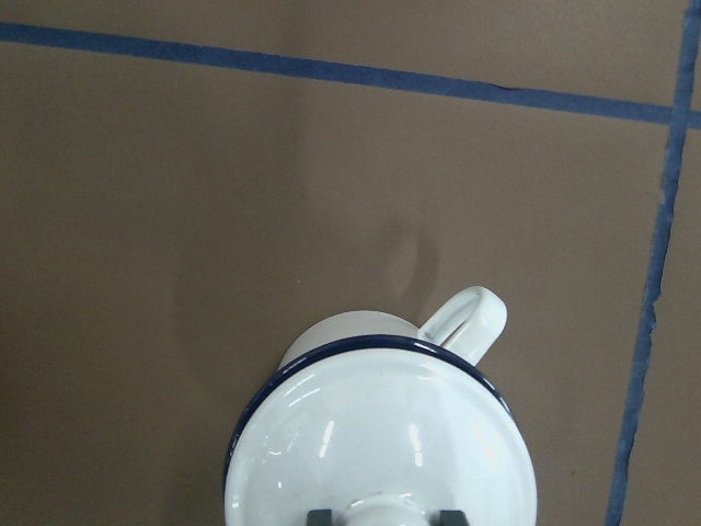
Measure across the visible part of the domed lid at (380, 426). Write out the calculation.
Real span ≈ 5.0 cm
Opposite edges: (380, 336), (380, 494)
Span in the image = 494 - 336 = 158 px
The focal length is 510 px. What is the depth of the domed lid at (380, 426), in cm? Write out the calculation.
Distance = focal length × real span / span in the image = 510 × 5.0 / 158 = 16.1 cm
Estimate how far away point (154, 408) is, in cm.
28.3
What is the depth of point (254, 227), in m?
0.28
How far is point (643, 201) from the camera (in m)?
0.28
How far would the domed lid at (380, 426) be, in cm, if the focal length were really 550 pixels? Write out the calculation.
Distance = focal length × real span / span in the image = 550 × 5.0 / 158 = 17.4 cm
